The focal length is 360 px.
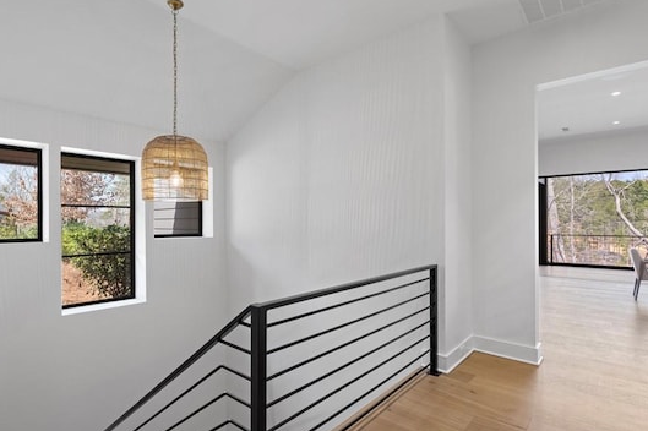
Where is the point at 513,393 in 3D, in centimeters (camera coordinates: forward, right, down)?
(259, 132, 125)

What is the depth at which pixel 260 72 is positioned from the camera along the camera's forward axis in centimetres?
388

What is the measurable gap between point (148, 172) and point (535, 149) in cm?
309

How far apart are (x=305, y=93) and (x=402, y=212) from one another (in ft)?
5.71

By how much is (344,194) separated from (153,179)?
1.82 meters

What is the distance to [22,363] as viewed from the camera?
3.12 m

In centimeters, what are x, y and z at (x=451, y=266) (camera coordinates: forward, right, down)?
(303, 103, 42)

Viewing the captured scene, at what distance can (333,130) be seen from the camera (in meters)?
3.66

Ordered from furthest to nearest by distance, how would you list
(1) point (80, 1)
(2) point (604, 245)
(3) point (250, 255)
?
(2) point (604, 245), (3) point (250, 255), (1) point (80, 1)

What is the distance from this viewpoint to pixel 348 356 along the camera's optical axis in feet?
11.4

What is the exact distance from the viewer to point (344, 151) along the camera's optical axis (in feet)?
11.7

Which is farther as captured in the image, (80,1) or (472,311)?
(472,311)

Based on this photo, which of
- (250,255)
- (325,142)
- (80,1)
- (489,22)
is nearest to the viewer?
(80,1)

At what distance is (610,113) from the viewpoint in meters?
5.82

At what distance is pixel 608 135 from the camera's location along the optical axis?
732 cm

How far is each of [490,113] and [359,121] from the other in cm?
118

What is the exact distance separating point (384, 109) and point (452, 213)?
1091 mm

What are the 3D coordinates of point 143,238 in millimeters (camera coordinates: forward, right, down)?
(4097, -2106, 266)

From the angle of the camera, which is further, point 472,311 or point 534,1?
point 472,311

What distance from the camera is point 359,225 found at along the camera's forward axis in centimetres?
345

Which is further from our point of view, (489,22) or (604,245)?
(604,245)

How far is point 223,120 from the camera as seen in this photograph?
4447 millimetres

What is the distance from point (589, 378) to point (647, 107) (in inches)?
183
